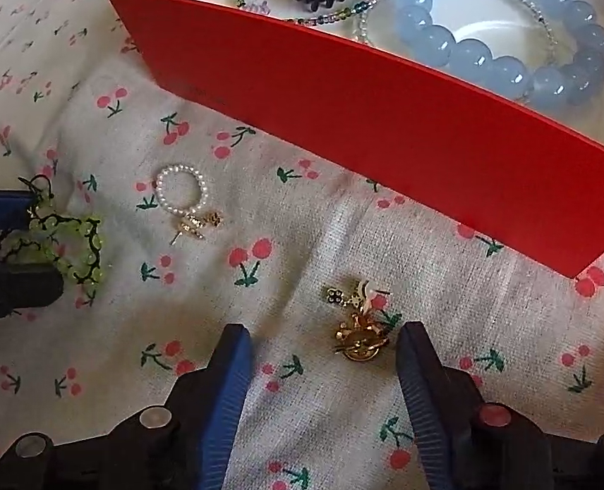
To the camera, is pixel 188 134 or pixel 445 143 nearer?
pixel 445 143

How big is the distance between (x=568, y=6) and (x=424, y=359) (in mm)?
116

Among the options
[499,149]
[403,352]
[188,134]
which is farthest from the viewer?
[188,134]

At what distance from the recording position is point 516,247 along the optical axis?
4.59 inches

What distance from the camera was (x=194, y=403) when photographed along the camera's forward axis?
0.082 m

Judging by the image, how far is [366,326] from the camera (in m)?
0.122

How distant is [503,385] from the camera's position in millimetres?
107

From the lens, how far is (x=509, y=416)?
0.075 metres

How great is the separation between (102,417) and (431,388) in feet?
0.332

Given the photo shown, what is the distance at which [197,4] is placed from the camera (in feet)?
0.343

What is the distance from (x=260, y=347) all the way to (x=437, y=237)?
6.2cm

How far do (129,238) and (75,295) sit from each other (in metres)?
0.030

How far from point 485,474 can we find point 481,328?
56mm

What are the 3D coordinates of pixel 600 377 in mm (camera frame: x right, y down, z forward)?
(84, 39, 99)

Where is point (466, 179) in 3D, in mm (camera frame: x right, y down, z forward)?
(42, -17, 105)

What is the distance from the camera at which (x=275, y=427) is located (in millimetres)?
116

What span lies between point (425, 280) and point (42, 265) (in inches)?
5.22

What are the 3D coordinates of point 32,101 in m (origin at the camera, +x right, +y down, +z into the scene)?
(-0.141, -0.072, 0.185)

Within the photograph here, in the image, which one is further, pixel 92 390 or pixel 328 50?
pixel 92 390

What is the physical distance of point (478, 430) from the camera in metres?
0.073

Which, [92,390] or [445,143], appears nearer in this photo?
[445,143]

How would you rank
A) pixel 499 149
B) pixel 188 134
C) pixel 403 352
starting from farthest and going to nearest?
1. pixel 188 134
2. pixel 403 352
3. pixel 499 149

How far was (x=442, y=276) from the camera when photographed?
0.398ft
